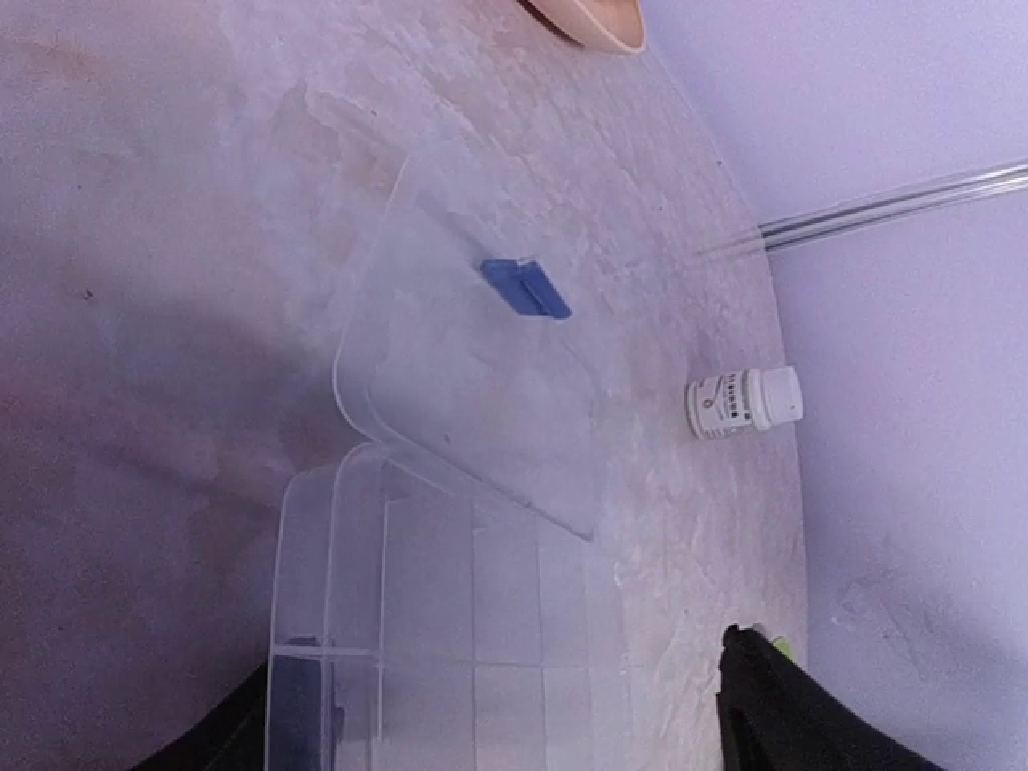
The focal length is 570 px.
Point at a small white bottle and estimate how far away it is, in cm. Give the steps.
Pixel: (747, 400)
Edge pixels: (739, 372), (748, 431)
Span in the image = sqrt((748 - 739)^2 + (431 - 372)^2) = 60 px
Actual span ≈ 3.1 cm
Distance = focal length * actual span / span in the image = 570 * 3.1 / 60 = 29.4 cm
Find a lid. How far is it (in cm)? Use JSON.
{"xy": [783, 397], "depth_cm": 26.7}
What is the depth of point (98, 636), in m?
0.067
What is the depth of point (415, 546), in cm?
12.2
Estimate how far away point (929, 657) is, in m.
0.502
